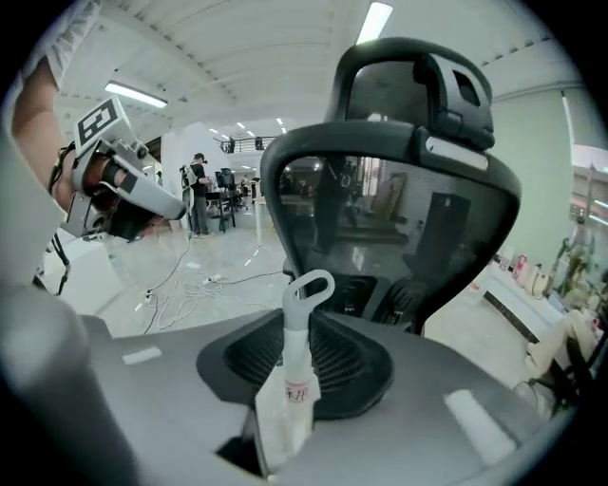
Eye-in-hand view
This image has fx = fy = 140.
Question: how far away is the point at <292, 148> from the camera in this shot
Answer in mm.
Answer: Approximately 175 millimetres.

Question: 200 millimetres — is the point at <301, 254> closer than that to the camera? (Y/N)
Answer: N.

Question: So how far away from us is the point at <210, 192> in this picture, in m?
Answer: Approximately 2.643 metres.

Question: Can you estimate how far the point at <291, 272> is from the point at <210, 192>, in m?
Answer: Approximately 3.021 metres.

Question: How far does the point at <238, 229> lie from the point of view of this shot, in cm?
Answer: Approximately 318.7 centimetres.

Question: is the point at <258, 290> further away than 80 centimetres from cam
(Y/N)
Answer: Y.

